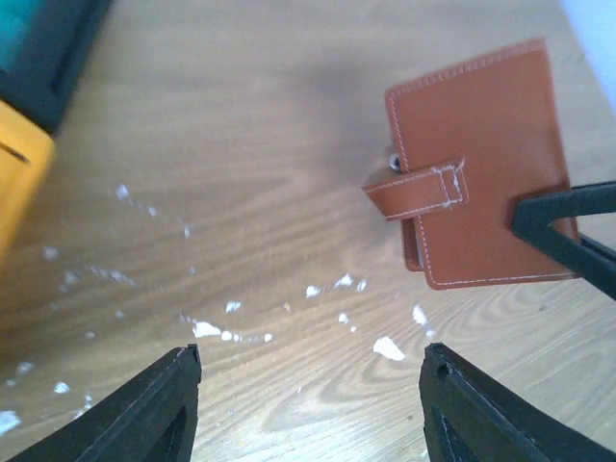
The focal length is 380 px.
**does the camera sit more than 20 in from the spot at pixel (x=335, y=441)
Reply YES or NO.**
NO

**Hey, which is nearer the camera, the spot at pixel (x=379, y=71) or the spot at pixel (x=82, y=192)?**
spot at pixel (x=82, y=192)

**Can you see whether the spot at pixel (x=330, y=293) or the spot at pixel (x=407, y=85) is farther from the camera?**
spot at pixel (x=330, y=293)

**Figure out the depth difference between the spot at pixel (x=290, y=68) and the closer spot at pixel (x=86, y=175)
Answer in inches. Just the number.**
2.8

